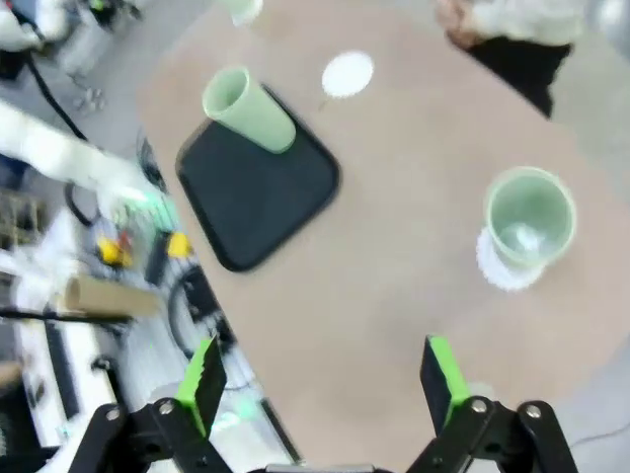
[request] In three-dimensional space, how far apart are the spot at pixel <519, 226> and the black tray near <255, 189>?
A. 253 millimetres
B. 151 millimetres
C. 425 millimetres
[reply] C. 425 millimetres
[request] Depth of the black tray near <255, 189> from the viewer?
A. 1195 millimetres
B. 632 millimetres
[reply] B. 632 millimetres
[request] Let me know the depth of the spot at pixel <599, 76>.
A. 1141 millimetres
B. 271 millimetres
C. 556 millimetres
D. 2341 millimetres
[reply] A. 1141 millimetres
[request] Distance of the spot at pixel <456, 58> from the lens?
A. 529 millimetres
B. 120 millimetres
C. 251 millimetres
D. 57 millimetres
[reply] A. 529 millimetres
